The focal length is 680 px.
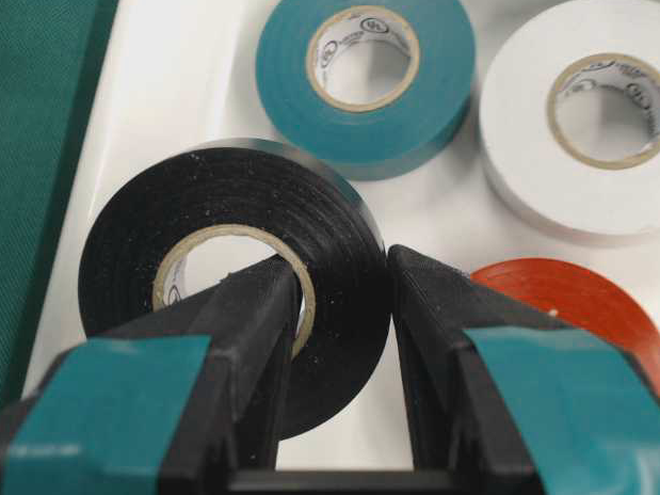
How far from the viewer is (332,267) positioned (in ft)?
0.469

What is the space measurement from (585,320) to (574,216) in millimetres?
29

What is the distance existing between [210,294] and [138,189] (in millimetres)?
30

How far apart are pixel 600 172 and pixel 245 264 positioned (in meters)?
0.112

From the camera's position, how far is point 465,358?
0.092 metres

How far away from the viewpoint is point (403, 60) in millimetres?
229

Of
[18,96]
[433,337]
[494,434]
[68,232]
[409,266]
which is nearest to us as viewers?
[494,434]

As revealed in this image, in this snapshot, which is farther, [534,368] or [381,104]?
[381,104]

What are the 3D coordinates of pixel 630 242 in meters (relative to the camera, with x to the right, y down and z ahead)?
(0.088, -0.001, 0.198)

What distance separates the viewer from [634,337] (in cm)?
18.5

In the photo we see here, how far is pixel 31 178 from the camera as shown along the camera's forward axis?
0.239 meters

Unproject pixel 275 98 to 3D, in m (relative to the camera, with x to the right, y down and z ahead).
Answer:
(-0.017, -0.047, 0.213)

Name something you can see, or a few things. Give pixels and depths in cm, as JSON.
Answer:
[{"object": "black tape", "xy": [207, 202], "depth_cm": 13.8}, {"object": "white case", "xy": [175, 84], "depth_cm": 21.7}]

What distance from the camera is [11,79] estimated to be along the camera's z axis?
24.5 centimetres

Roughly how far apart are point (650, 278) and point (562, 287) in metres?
0.032

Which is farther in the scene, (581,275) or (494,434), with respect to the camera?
(581,275)

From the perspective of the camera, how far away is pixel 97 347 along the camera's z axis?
0.087 meters

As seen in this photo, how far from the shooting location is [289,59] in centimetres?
21.5
